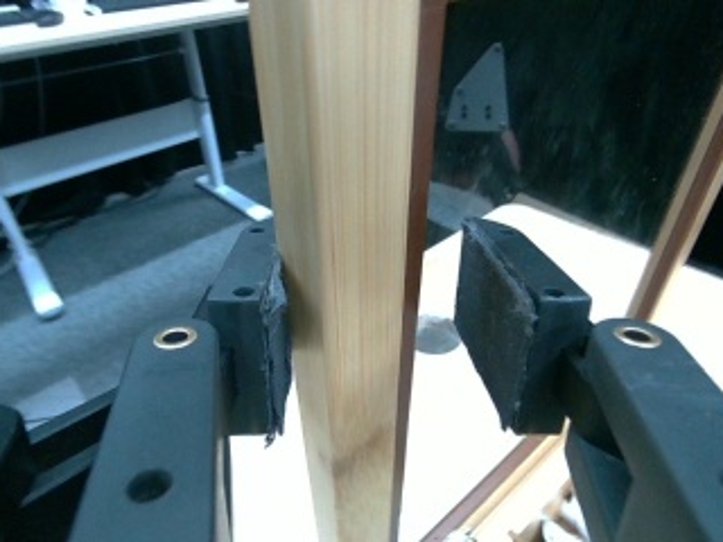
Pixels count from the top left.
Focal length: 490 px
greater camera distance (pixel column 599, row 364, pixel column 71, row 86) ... pixel column 71, row 86
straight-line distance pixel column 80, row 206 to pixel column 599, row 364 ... 2.13 m
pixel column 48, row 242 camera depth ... 1.72 m
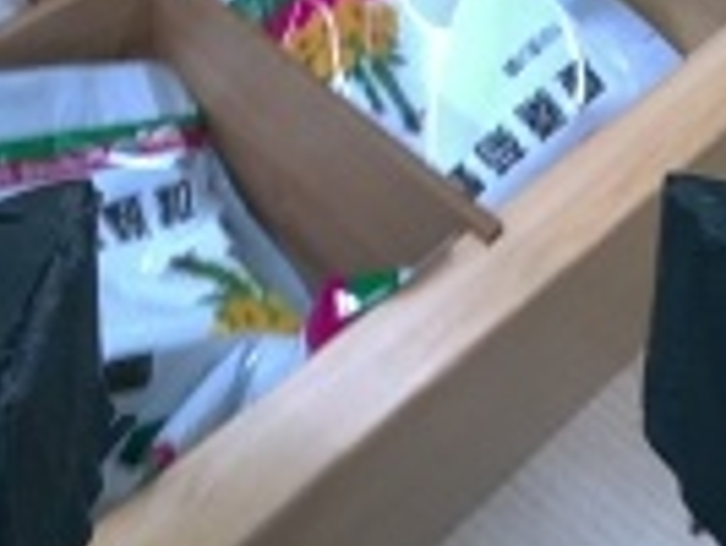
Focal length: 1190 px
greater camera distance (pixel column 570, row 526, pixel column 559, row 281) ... pixel column 570, row 526
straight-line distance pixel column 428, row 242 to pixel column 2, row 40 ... 0.07 m
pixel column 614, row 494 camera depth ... 0.22 m
